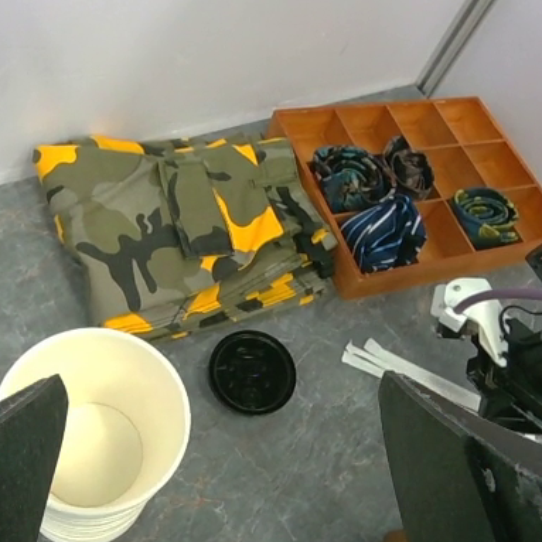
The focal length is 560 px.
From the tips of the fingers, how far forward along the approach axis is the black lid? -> Estimated 245 mm.
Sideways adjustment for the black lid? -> 28 mm to the right, more or less.
